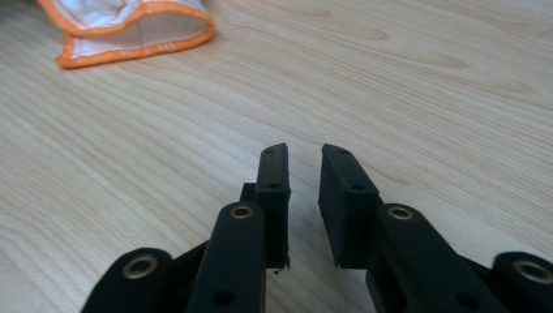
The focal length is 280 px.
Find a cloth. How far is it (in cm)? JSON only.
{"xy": [116, 29], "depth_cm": 16.5}
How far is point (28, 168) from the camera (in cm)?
13.3
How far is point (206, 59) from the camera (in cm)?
17.1
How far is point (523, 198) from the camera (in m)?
0.124
